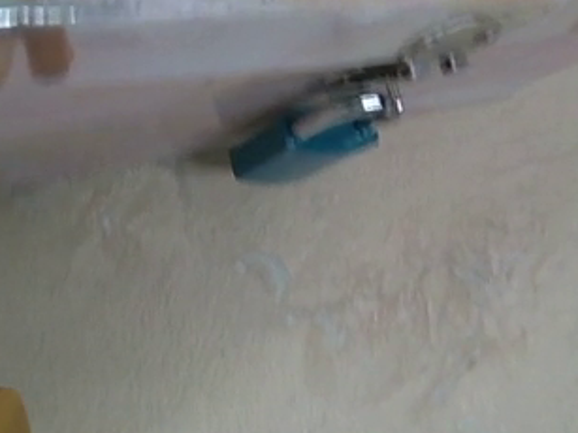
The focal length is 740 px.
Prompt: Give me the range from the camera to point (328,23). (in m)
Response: 0.098m

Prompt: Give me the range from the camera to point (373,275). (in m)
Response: 0.198m

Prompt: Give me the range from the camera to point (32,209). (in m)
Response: 0.155m

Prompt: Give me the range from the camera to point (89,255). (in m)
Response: 0.159m

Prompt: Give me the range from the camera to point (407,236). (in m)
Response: 0.208m

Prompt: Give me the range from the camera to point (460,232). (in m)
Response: 0.219m

